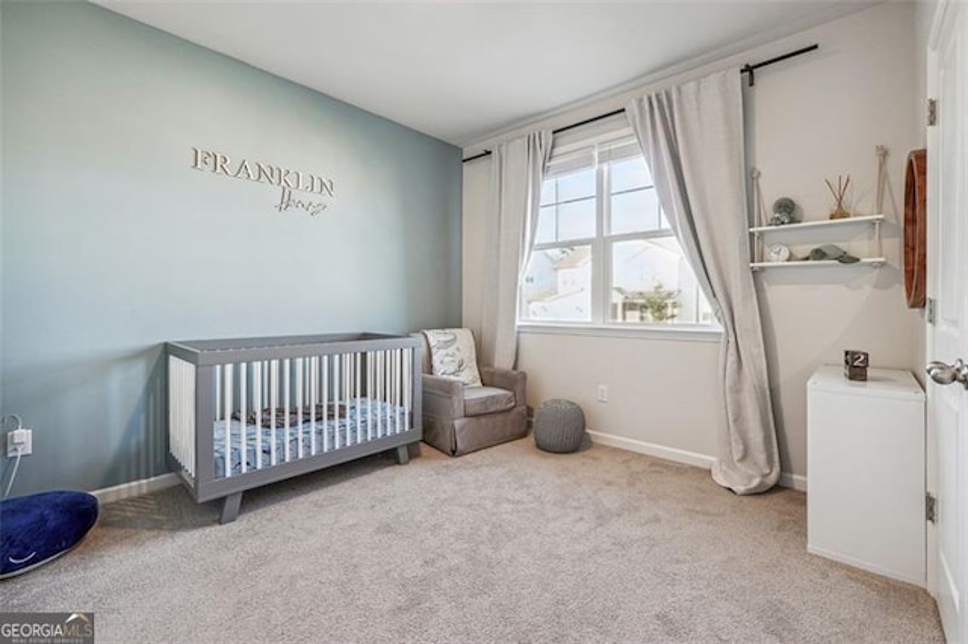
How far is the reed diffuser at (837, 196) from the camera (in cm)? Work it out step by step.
Endpoints: (840, 175), (845, 218)
Actual size ≈ 22.3 cm
Size in the image = √((845 - 840)² + (218 - 175)²) = 43 px
Focal length ≈ 440 px
Depth = focal length · actual size / size in the image = 440 · 22.3 / 43 = 228.2 cm
